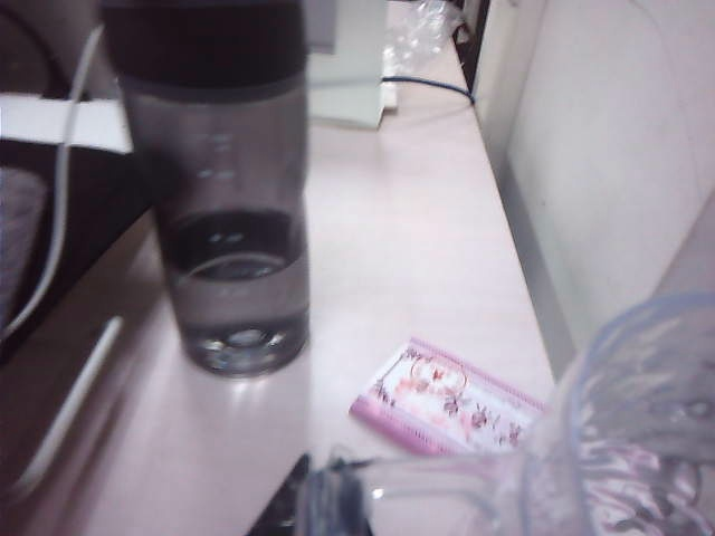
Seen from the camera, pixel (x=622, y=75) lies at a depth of 11.6 in.
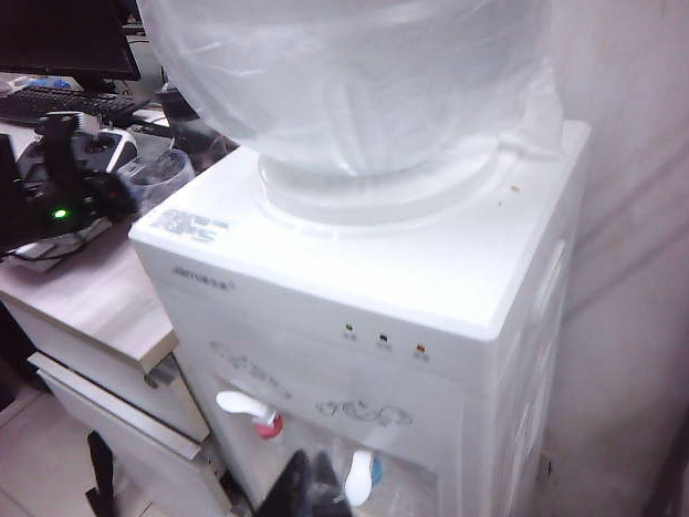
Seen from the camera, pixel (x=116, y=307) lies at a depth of 26.1 in.
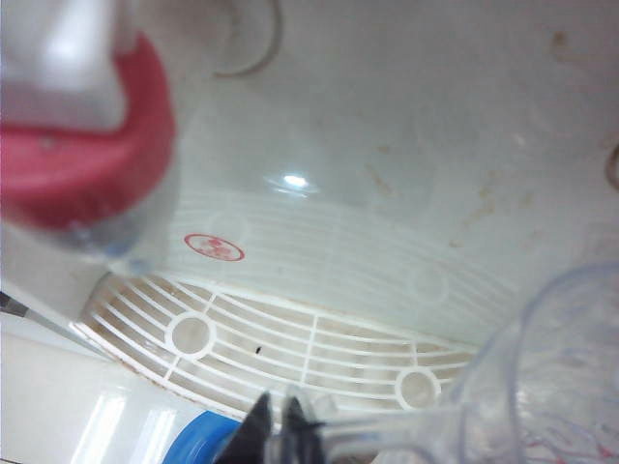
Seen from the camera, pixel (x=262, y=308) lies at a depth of 9.1 in.
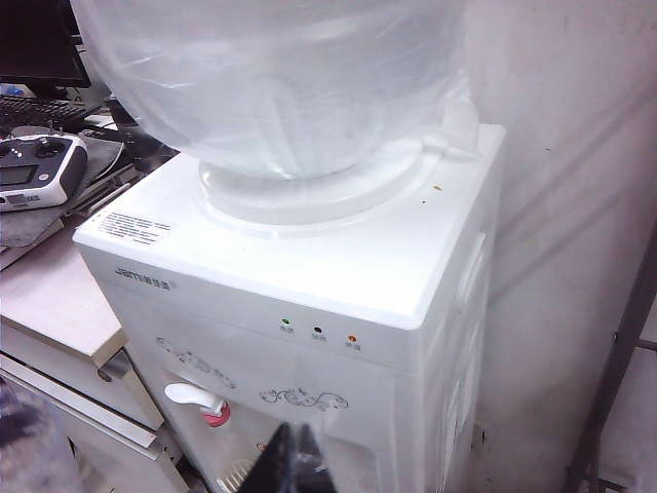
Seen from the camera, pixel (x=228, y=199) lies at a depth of 14.3 in.
